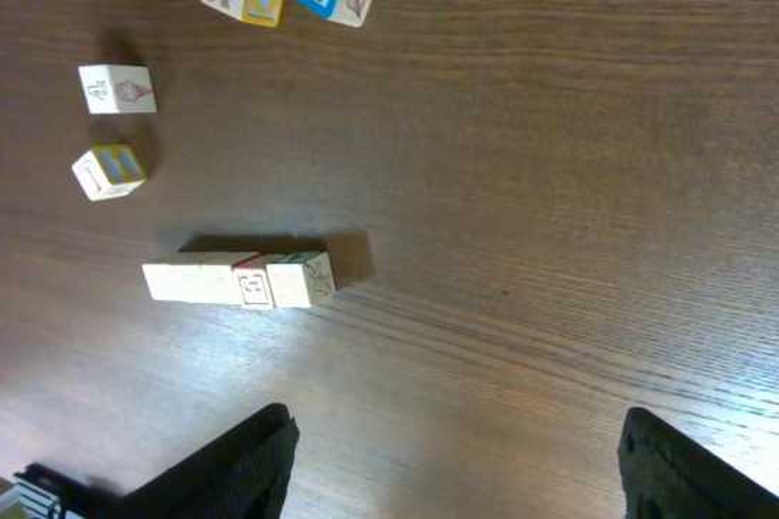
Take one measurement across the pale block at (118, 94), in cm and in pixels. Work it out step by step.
True span ≈ 3.1 cm
Edge pixels: (118, 65), (118, 113)
Apparent span = 113 − 65 = 48 px
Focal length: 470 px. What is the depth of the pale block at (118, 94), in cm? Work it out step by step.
Distance from the camera = focal length × true span ÷ apparent span = 470 × 3.1 ÷ 48 = 30.4 cm
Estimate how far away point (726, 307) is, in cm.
23.9
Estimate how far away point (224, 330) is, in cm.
38.6
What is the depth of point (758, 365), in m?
0.242
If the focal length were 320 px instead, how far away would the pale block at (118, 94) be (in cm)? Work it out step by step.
Distance from the camera = focal length × true span ÷ apparent span = 320 × 3.1 ÷ 48 = 20.7 cm
